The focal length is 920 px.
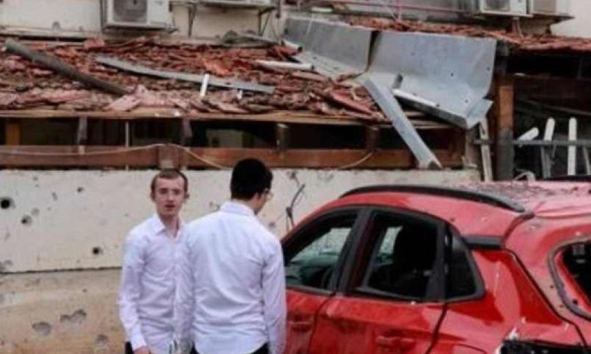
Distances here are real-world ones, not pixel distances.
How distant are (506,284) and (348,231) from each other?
123cm

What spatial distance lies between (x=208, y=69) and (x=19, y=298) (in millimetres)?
3814

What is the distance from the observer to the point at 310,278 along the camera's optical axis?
4.91 metres

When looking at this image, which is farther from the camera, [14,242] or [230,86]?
[230,86]

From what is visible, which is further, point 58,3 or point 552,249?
point 58,3

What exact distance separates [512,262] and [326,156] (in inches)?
210

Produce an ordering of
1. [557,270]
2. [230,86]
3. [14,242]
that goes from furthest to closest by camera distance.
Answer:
[230,86]
[14,242]
[557,270]

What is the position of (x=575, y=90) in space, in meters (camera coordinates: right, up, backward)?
(3.09, 0.95, -10.06)

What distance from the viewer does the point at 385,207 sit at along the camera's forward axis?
4.30 metres

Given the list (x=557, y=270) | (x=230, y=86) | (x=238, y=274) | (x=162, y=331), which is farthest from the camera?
(x=230, y=86)

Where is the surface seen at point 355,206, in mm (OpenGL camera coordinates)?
(296, -145, -4515)

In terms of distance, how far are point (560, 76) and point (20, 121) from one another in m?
5.69

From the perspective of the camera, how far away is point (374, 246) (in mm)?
4337

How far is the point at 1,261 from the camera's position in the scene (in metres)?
7.55

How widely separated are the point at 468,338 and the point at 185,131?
5181mm

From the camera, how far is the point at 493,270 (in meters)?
3.53

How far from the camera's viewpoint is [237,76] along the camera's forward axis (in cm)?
1020

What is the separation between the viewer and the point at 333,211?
4732 mm

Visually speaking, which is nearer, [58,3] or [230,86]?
[230,86]

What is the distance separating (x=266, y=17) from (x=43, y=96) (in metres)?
6.16

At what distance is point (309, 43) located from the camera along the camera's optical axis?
12.7 meters

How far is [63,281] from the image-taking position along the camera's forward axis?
25.4 feet

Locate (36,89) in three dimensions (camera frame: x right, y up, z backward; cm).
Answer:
(-242, 82, -862)
